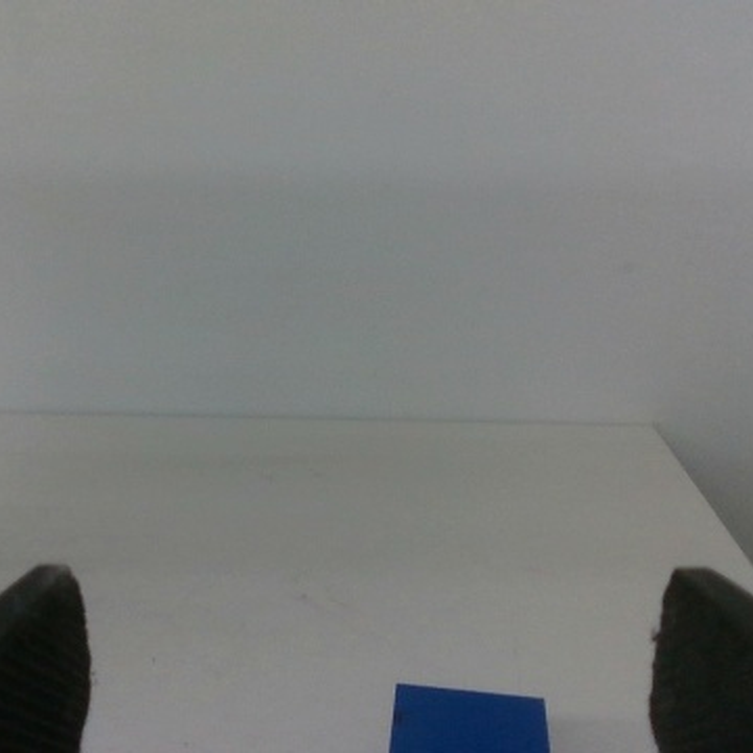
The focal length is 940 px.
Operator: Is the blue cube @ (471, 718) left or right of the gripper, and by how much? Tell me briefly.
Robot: Maybe 4.5 centimetres to the right.
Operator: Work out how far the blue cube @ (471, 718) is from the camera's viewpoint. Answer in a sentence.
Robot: It's roughly 32.7 centimetres from the lens.
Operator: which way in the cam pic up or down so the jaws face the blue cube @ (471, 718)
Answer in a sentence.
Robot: Go down.
